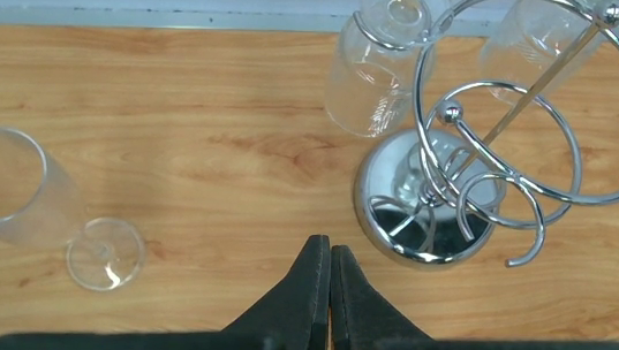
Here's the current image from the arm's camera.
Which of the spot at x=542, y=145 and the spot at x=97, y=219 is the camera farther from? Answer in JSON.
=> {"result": "spot at x=542, y=145"}
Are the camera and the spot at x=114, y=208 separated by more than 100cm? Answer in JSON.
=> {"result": false}
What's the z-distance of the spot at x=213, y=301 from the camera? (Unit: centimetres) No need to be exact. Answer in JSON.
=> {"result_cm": 45}
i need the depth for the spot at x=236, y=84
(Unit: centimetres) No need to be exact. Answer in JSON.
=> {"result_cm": 53}
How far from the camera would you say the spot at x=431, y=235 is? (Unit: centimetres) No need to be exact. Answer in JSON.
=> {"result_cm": 47}
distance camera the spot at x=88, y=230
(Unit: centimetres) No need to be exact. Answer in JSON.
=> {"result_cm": 46}
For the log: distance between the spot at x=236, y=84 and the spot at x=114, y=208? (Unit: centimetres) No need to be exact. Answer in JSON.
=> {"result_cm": 17}
